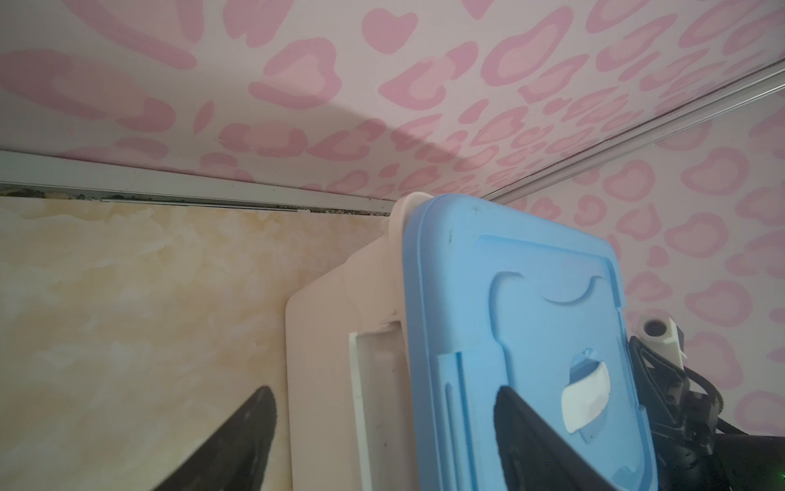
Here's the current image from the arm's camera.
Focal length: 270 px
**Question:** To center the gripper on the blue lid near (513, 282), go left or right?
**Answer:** right

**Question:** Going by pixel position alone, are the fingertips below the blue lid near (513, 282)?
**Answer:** yes

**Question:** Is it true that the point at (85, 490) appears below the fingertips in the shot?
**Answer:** yes

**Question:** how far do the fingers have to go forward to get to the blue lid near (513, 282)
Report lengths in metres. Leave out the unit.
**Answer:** 0.079

